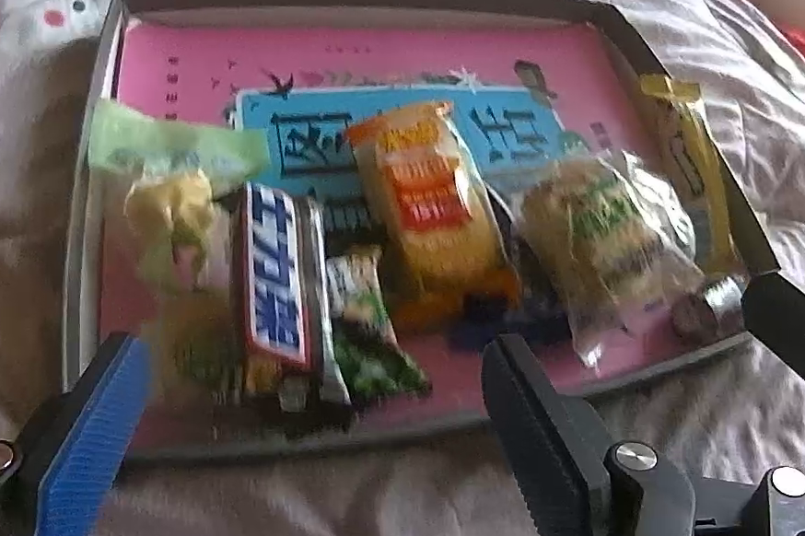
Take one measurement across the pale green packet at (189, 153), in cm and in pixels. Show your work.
Actual span ≈ 7.5 cm
Opposite edges: (89, 133), (262, 169)
Apparent span = √((262 − 89)² + (169 − 133)²) = 177 px
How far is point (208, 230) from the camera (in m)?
0.19
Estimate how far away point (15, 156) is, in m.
0.22
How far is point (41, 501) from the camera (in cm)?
6.4
